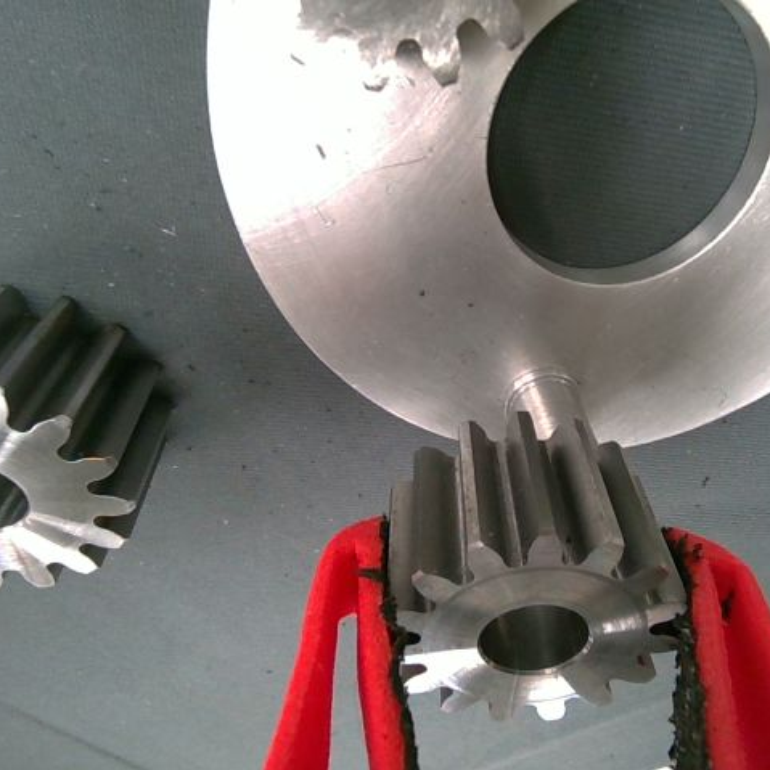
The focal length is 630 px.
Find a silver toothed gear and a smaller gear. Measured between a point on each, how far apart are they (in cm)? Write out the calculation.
Silver toothed gear: at (50, 410), depth: about 10.3 cm
Smaller gear: at (378, 24), depth: about 8.7 cm
Difference in the image plane: about 7.8 cm
Depth difference = 10.3 - 8.7 = 1.6 cm
Total distance = sqrt(difference in the image plane^2 + depth difference^2) = sqrt(7.8^2 + 1.6^2) = 8.0 cm
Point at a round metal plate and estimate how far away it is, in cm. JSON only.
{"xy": [378, 245], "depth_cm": 11.2}
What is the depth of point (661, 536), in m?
0.09
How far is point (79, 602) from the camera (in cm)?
17.0
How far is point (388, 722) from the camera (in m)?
0.07
